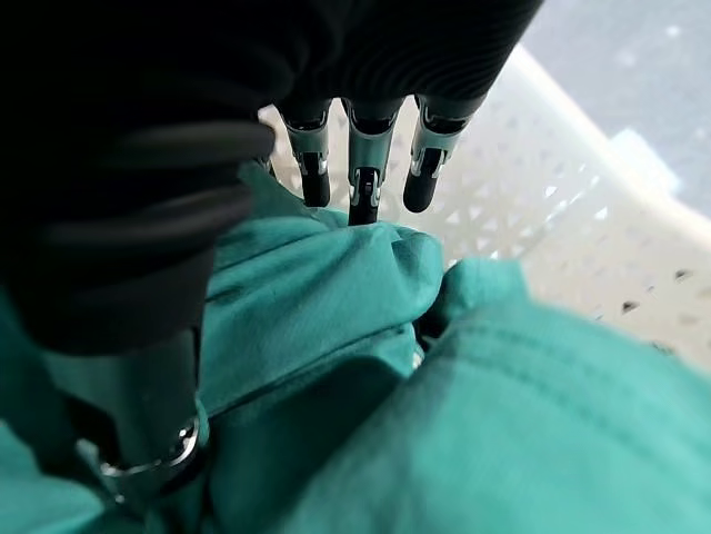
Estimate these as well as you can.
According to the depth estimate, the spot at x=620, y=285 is 40.3 cm from the camera.
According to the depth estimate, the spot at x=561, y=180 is 38.6 cm from the camera.
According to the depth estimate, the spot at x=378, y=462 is 8.7 cm from the camera.
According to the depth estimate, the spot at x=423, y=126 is 11.2 cm from the camera.
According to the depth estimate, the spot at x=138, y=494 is 6.9 cm from the camera.
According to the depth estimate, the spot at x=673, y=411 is 9.6 cm from the camera.
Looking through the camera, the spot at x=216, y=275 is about 10.1 cm away.
